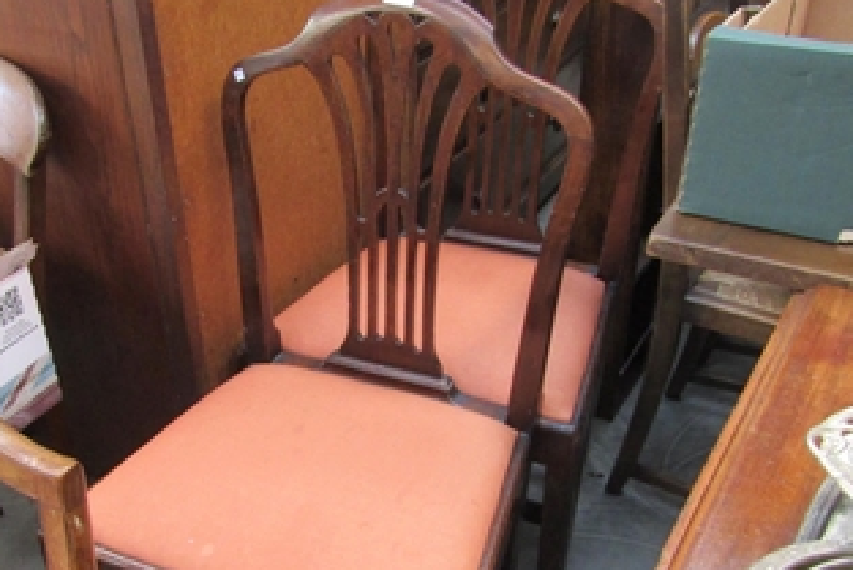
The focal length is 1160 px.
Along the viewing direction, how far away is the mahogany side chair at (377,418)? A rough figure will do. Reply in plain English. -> I'd say 1.3 m.
